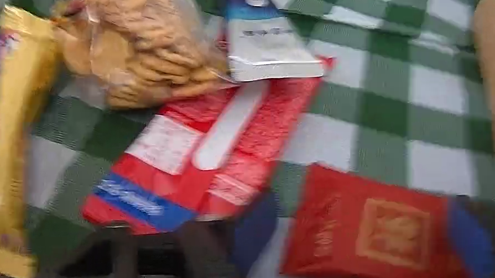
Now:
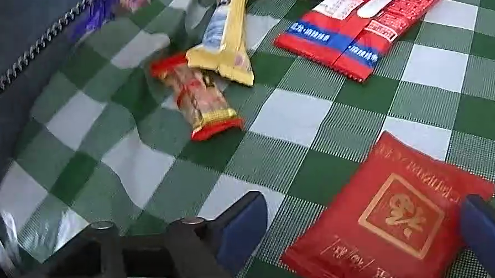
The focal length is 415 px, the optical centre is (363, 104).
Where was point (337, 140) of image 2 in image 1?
out of view
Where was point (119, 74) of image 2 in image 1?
out of view
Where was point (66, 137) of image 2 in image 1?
out of view
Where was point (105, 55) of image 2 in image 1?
out of view
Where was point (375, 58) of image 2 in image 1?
hidden
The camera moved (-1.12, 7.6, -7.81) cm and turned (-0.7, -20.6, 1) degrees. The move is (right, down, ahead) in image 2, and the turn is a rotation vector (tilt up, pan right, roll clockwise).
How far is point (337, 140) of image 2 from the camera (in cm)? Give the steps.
In image 1: out of view, so can't triangulate
Depth by eye: about 19.8 cm
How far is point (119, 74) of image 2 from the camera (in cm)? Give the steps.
In image 1: out of view, so can't triangulate
Depth by eye: about 21.1 cm
